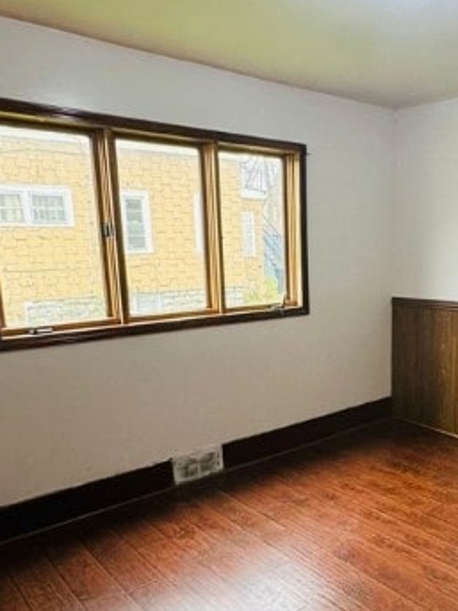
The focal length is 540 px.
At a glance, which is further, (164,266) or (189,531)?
(164,266)

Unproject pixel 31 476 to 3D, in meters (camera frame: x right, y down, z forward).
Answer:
(-0.93, 0.87, 2.81)

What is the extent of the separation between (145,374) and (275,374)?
90cm

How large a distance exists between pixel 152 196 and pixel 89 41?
75 cm

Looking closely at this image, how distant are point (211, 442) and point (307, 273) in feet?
4.23

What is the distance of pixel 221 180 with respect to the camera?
3.38 m

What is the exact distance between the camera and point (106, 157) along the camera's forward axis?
117 inches

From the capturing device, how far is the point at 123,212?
304 centimetres

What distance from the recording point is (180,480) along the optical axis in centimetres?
320

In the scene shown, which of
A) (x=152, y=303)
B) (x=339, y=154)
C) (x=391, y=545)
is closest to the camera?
(x=391, y=545)

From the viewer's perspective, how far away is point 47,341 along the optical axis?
2.83 m

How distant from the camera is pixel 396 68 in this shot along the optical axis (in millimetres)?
3022

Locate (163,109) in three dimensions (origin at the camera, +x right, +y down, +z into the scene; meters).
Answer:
(-0.30, -1.01, 3.09)

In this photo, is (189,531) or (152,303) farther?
(152,303)

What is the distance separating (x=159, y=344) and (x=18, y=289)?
73cm

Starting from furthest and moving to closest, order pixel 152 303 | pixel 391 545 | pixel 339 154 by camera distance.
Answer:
1. pixel 339 154
2. pixel 152 303
3. pixel 391 545

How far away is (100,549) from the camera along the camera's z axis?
259 centimetres

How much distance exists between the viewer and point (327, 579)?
2137 millimetres

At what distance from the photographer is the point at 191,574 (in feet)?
7.60

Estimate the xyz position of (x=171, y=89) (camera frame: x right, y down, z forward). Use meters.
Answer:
(-0.25, -1.12, 3.11)

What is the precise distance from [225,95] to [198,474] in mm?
2229

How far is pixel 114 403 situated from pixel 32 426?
40 cm

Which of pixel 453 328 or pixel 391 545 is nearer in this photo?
pixel 391 545
